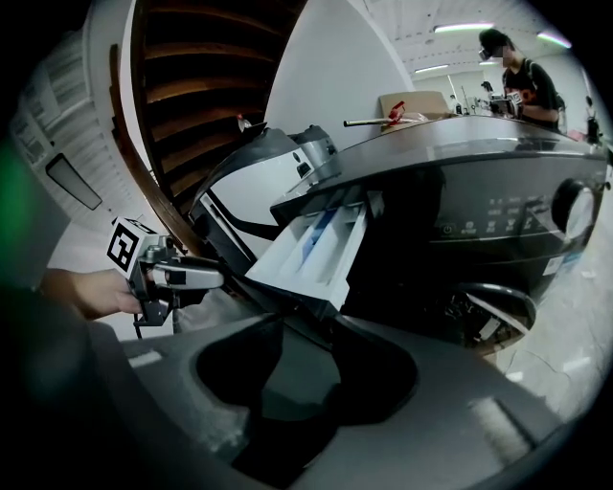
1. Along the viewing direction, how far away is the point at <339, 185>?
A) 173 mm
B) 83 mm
A
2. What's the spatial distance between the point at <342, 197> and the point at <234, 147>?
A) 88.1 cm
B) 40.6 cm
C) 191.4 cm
C
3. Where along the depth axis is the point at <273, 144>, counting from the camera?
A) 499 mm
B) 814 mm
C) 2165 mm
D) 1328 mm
A
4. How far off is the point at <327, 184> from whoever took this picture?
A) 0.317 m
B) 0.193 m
B
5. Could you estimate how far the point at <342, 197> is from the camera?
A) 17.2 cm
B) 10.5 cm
A
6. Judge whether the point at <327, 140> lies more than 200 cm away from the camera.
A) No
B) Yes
A
